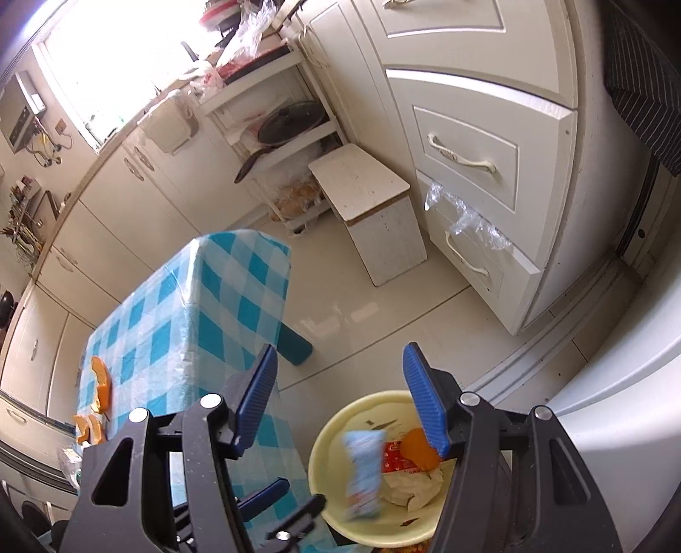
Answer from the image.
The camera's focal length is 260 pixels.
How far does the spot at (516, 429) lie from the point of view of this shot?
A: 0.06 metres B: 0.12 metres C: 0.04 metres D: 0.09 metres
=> A
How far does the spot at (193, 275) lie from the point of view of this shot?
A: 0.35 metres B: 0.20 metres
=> A
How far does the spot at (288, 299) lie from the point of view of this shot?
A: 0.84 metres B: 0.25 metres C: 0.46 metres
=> A
